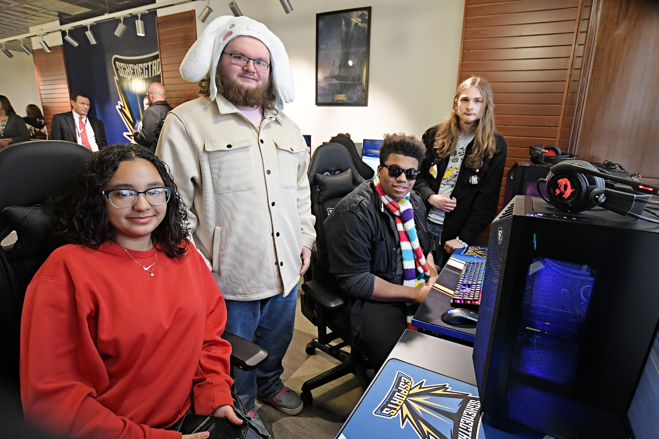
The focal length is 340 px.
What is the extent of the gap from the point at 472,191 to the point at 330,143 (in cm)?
97

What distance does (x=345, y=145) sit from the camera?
130 inches

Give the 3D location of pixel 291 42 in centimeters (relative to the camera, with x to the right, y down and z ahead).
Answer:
(-49, -231, 449)

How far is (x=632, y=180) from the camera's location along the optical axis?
66 cm

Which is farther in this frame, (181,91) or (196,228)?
(181,91)

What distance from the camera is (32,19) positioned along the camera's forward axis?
6.93 metres

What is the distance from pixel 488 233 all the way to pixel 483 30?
1938 mm

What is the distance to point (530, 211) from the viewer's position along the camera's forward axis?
0.70 m

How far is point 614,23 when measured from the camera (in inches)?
93.3

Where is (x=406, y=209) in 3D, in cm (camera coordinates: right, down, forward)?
(39, -5, 175)

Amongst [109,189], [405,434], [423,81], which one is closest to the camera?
[405,434]

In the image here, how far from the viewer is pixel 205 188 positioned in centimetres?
137

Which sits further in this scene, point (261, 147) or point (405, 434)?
point (261, 147)

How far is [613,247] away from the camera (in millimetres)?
616

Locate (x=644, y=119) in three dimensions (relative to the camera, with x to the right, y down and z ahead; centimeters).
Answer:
(206, -65, 225)

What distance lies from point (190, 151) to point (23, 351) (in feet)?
2.61

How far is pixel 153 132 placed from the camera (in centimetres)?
448

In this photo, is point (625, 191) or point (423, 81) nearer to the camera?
point (625, 191)

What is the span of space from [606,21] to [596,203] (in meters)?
2.65

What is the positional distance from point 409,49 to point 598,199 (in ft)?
11.8

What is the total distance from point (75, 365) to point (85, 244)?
31 centimetres

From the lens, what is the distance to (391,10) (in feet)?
12.3

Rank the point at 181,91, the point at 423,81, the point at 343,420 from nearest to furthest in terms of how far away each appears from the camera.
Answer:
the point at 343,420, the point at 423,81, the point at 181,91
